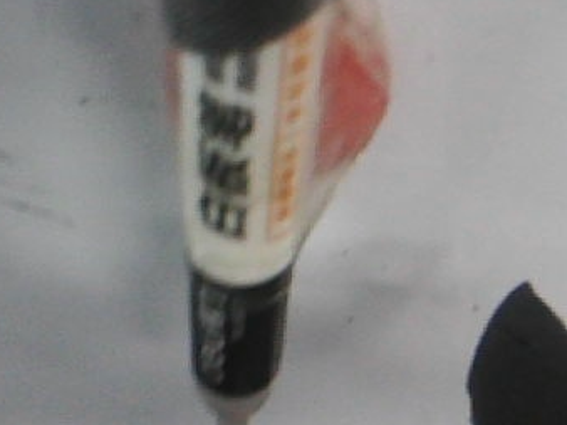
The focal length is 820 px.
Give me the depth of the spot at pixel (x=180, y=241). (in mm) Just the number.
148
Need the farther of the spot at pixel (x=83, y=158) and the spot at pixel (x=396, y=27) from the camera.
spot at pixel (x=83, y=158)
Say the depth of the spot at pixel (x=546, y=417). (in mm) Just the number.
103
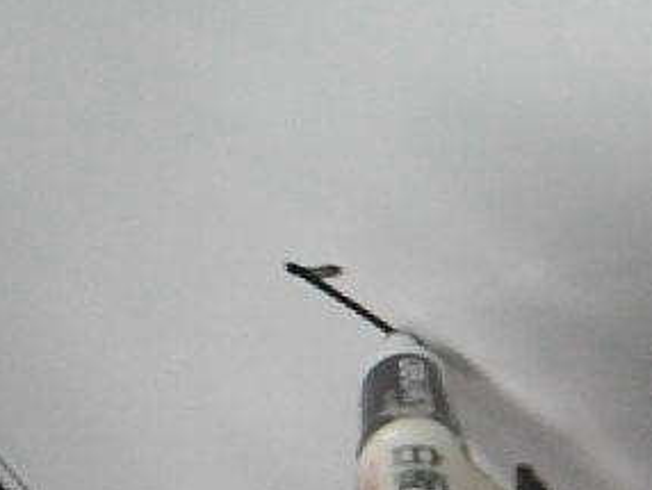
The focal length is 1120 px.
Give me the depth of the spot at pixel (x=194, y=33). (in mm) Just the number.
218
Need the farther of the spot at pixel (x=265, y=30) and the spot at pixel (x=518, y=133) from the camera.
spot at pixel (x=265, y=30)
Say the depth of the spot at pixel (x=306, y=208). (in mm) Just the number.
212
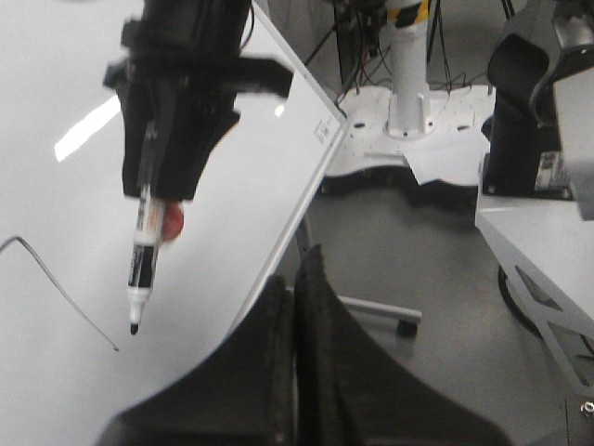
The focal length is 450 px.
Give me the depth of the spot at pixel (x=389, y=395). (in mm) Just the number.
66
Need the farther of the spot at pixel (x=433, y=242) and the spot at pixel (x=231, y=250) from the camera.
spot at pixel (x=433, y=242)
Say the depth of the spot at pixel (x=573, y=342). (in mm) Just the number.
475
